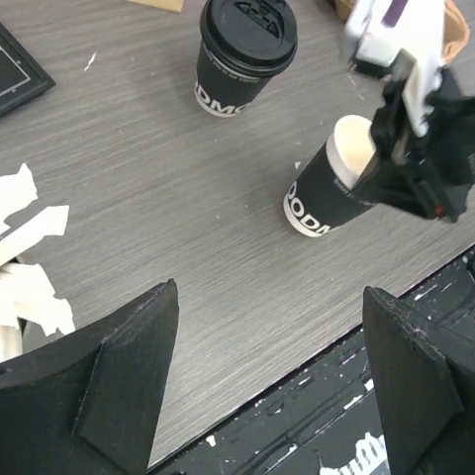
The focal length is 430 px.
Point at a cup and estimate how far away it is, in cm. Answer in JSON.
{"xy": [248, 27], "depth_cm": 36.9}
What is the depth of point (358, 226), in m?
0.51
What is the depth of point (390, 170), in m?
0.30
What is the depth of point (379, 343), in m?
0.13
